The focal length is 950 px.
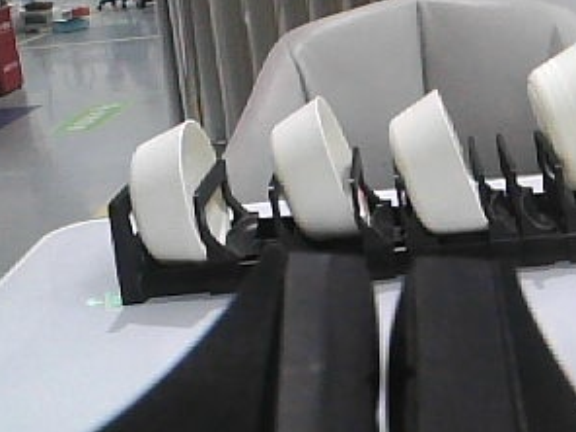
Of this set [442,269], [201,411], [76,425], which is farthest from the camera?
[76,425]

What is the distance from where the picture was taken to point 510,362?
92 mm

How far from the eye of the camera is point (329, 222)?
725mm

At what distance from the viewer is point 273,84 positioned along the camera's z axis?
40.75 inches

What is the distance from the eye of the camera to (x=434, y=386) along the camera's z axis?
3.51 inches

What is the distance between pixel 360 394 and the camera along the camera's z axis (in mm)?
90

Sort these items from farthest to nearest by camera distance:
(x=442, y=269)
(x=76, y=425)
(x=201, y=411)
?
(x=76, y=425)
(x=442, y=269)
(x=201, y=411)

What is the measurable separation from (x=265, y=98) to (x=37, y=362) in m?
0.436

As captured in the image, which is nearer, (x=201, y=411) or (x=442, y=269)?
(x=201, y=411)

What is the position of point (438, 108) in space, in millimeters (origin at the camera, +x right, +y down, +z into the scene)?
(112, -80, 699)

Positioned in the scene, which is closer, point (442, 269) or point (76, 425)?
point (442, 269)

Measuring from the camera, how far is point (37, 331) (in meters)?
0.726

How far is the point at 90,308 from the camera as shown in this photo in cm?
75.1

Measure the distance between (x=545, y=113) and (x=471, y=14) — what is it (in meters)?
0.392

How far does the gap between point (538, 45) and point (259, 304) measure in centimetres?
98.3

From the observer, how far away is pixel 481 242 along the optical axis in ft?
2.324

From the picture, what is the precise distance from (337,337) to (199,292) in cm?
65.0

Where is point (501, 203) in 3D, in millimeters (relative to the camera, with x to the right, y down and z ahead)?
(174, -9, 772)

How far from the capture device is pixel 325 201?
71.6 centimetres

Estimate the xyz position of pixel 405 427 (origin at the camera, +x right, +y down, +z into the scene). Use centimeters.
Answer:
(1.0, 1.8, 8.5)

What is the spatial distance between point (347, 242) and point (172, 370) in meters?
0.645

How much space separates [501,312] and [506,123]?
0.974 m
